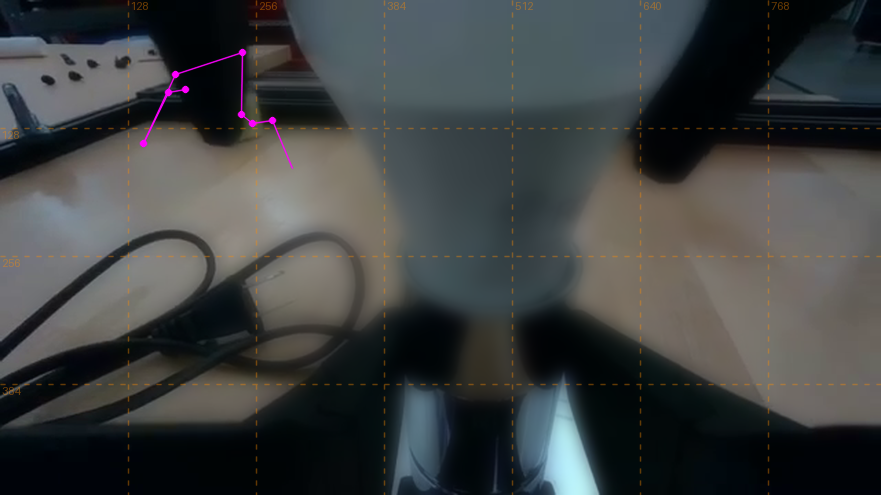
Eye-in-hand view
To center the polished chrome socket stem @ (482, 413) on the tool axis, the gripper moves 0.002 meters left and 0.011 meters down.
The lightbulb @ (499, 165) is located 0.059 meters from the end effector's fingertips.
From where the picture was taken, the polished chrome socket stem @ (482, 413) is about 0.097 meters away.
